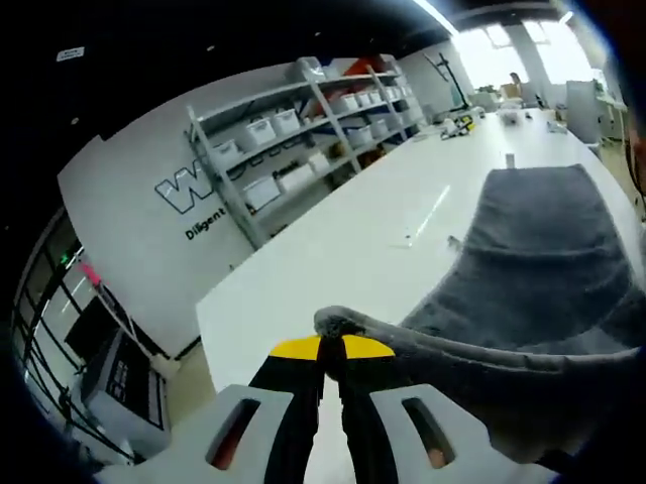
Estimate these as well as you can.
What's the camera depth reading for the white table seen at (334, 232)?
around 0.63 metres
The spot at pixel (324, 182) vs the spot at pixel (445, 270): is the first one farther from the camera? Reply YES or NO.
YES
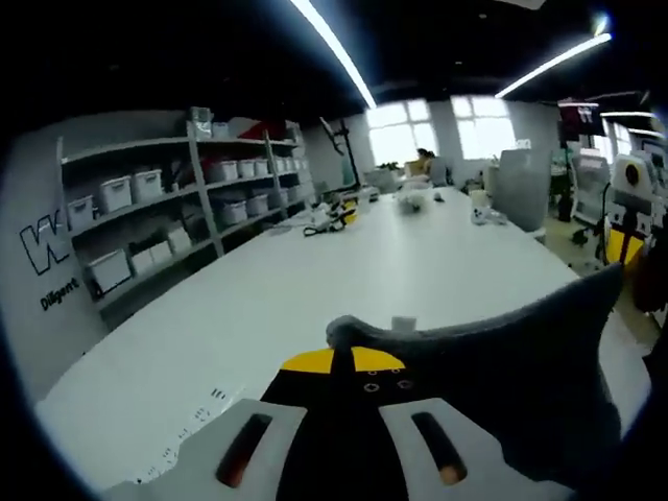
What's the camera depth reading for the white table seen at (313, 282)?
around 0.51 metres
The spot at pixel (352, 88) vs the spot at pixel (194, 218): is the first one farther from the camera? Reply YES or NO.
YES
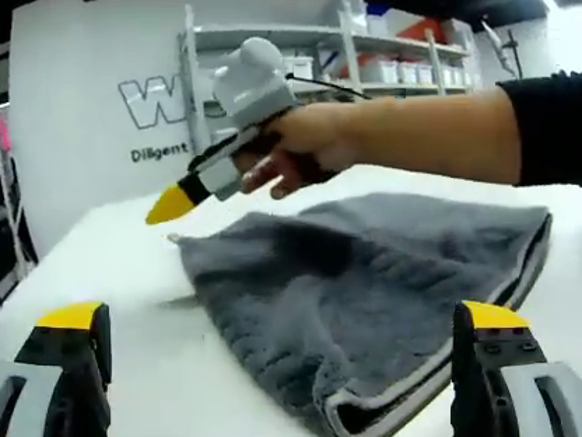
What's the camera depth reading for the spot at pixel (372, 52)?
around 3.27 metres
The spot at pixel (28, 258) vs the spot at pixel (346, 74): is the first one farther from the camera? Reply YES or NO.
NO
